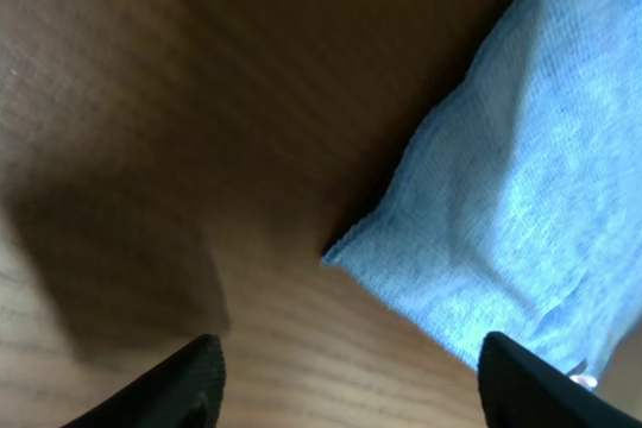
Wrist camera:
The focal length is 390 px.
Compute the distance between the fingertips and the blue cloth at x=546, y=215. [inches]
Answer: The gap is 4.2 in.
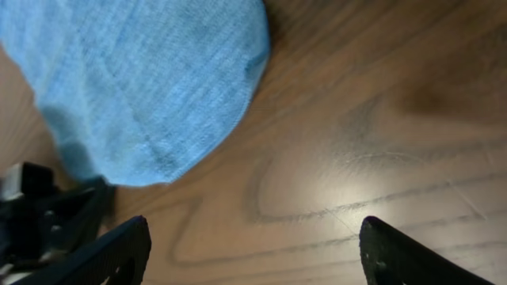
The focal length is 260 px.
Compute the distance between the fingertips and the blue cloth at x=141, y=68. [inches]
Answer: The gap is 6.6 in.
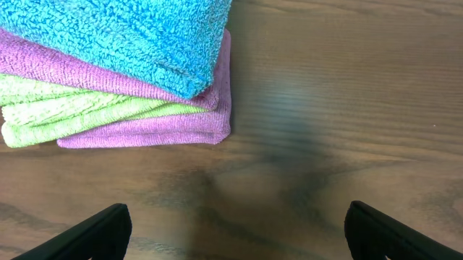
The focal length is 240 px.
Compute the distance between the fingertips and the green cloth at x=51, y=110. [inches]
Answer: The gap is 5.9 in.
